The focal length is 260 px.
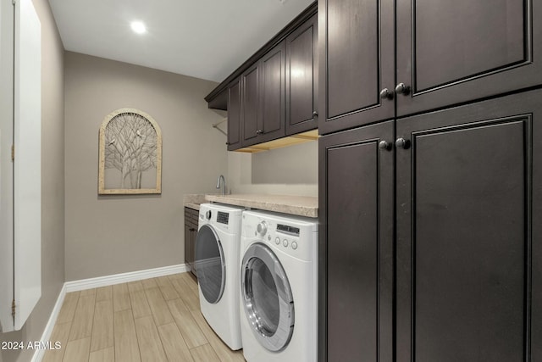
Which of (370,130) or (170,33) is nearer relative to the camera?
(370,130)

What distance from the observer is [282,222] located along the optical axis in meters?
1.34

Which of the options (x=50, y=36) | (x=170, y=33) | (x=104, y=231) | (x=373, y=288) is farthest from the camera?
(x=104, y=231)

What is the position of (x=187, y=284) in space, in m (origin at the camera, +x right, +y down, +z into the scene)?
(-0.95, 1.17, 2.92)

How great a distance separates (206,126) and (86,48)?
1.47 meters

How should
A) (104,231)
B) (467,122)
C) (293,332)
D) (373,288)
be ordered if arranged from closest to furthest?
(467,122), (373,288), (293,332), (104,231)

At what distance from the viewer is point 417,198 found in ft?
2.78

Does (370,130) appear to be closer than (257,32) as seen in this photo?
Yes

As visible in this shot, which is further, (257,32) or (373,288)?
(257,32)

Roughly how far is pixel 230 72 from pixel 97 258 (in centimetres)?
266

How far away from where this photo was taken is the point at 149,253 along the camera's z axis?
10.2ft

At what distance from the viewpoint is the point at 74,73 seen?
274 centimetres

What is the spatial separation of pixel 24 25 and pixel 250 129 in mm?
1625

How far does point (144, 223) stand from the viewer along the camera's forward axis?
3.10 m

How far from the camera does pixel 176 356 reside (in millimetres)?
1723

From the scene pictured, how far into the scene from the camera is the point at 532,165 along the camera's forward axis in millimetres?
619

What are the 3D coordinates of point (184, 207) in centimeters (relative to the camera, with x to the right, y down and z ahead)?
(-112, 34, 333)

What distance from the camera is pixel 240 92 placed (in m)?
2.68

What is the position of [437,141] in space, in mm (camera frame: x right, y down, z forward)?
(515, -123, 797)

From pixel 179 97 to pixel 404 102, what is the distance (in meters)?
3.03

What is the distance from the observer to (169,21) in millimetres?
2211

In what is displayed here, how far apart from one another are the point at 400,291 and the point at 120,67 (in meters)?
3.44

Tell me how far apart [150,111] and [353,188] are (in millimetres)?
2857
